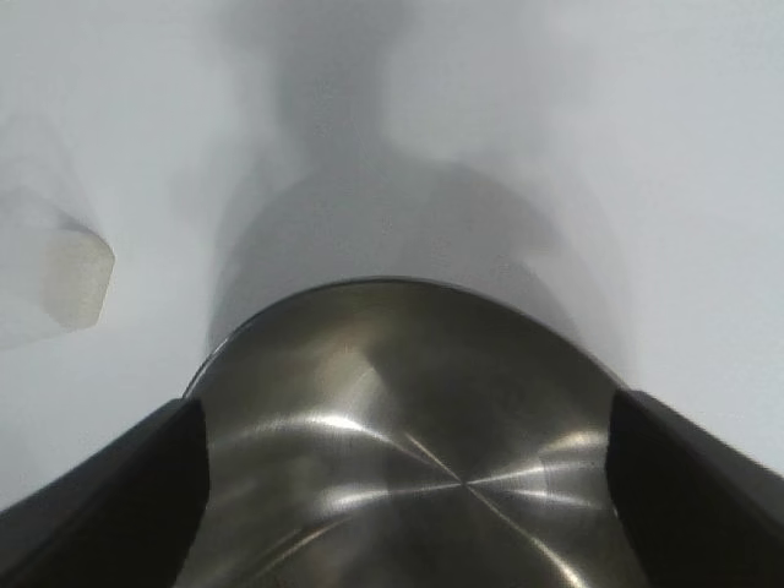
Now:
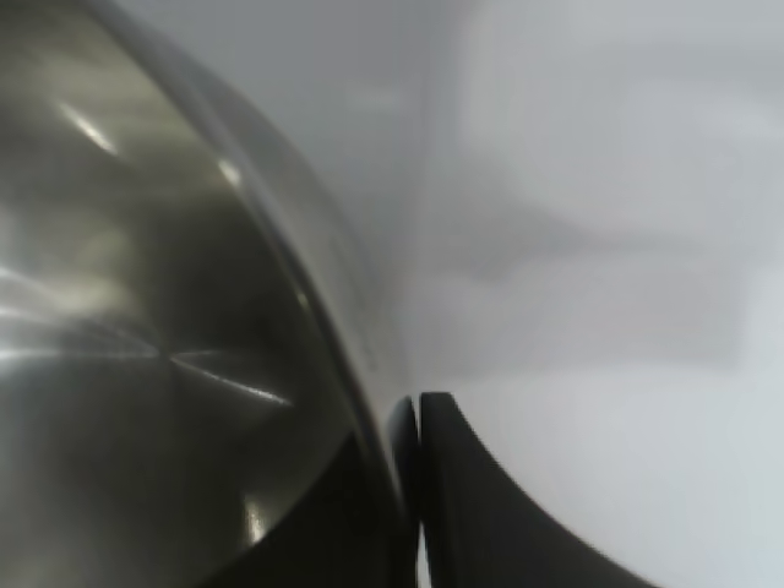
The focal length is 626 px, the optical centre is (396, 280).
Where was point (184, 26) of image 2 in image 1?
[292, 164]
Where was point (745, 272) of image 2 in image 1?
[653, 316]
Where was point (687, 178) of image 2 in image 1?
[616, 260]
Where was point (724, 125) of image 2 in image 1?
[635, 230]
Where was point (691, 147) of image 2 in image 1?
[617, 242]
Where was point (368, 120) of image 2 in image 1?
[417, 225]
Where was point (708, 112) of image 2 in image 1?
[626, 222]
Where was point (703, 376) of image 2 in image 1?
[633, 380]
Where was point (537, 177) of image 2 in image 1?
[527, 260]
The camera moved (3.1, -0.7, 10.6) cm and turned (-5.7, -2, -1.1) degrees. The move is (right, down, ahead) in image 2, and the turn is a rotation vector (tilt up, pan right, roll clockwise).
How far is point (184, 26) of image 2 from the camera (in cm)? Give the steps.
Same point in image 1: (292, 164)
Lens distortion: small
Corrected for the turn = (292, 164) rotated by (5.7, 2, 1.1) degrees = (315, 97)
Parallax in x = 315 − 184 = 131 px
Pixels from centre = 315 − 396 = -81 px
Depth = (focal length × move right − pixels from centre × move ahead) / parallax = (626 × 3.1 − (-81) × 10.6) / 131 = (1940.6 − (-858.6)) / 131 = 2799.2 / 131 = 21.4 cm
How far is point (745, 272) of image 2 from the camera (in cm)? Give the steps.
Same point in image 1: (653, 316)
Lens distortion: small
Corrected for the turn = (653, 316) rotated by (5.7, 2, 1.1) degrees = (678, 259)
Parallax in x = 678 − 745 = -67 px
Pixels from centre = 678 − 396 = 282 px
Depth = (focal length × move right − pixels from centre × move ahead) / parallax = (626 × 3.1 − 282 × 10.6) / (-67) = (1940.6 − 2989.2) / (-67) = -1048.6 / (-67) = 15.7 cm
